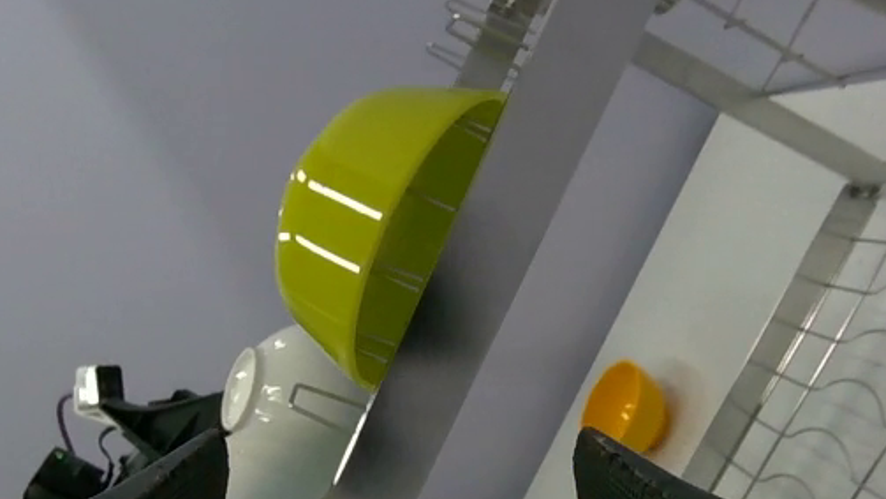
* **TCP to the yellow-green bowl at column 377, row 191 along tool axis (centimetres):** 8.6
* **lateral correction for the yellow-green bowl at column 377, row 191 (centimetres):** left 0.8
